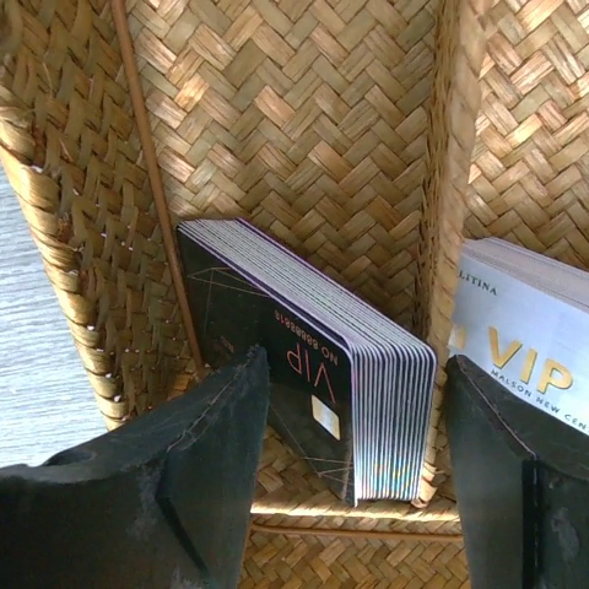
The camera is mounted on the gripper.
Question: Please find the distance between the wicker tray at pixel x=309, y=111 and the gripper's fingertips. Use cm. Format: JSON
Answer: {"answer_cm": 7.1}

